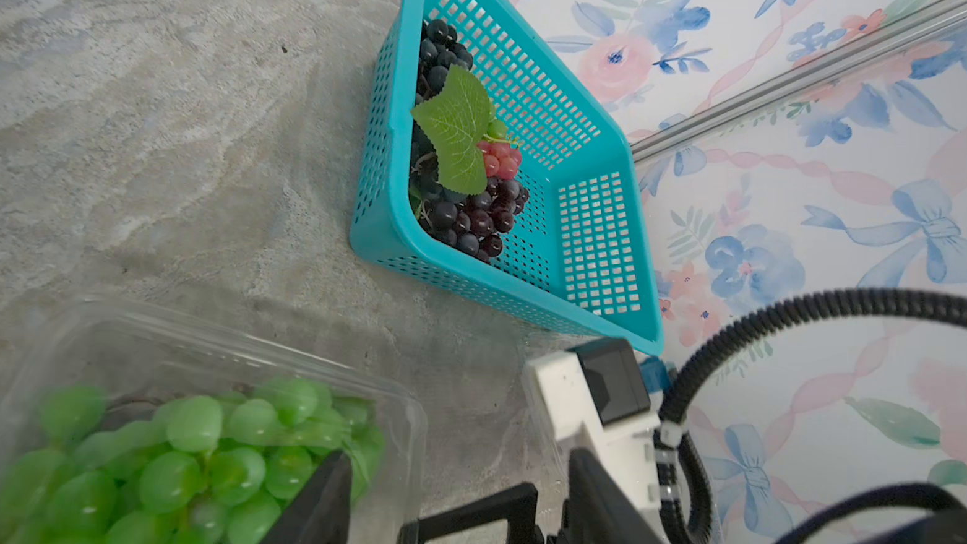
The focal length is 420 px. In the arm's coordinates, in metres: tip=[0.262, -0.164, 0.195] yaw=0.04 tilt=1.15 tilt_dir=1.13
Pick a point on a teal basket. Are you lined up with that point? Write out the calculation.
Teal basket: pixel (571, 277)
Spot straight below the gripper: (202, 462)
Offset right in the picture ≈ 0.343 m
Offset up in the picture ≈ 0.178 m
Picture right, in the arm's axes = (cos(yaw), sin(yaw)) = (cos(0.04), sin(0.04)) = (0.999, 0.040)
Picture up, in the arm's axes = (-sin(yaw), cos(yaw)) = (-0.040, 0.999)
Move = offset right * picture right + offset up * picture up = 0.343 * (0.999, 0.040) + 0.178 * (-0.040, 0.999) = (0.336, 0.192) m
Target = tip + move = (0.262, -0.164) + (0.336, 0.192) = (0.598, 0.028) m
Distance to move = sqrt(0.336^2 + 0.192^2) = 0.387 m
Lined up (within 0.02 m)? 0.387 >= 0.02, so no
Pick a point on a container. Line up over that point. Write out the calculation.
Container: pixel (151, 354)
Spot straight below the gripper: (202, 462)
Offset right in the picture ≈ -0.035 m
Offset up in the picture ≈ 0.044 m
Picture right, in the arm's axes = (cos(yaw), sin(yaw)) = (cos(0.04), sin(0.04)) = (0.999, 0.040)
Picture up, in the arm's axes = (-sin(yaw), cos(yaw)) = (-0.040, 0.999)
Move = offset right * picture right + offset up * picture up = -0.035 * (0.999, 0.040) + 0.044 * (-0.040, 0.999) = (-0.037, 0.043) m
Target = tip + move = (0.262, -0.164) + (-0.037, 0.043) = (0.225, -0.121) m
Distance to move = sqrt((-0.037)^2 + 0.043^2) = 0.057 m
Lined up to begin with (within 0.02 m)? 0.057 >= 0.02, so no
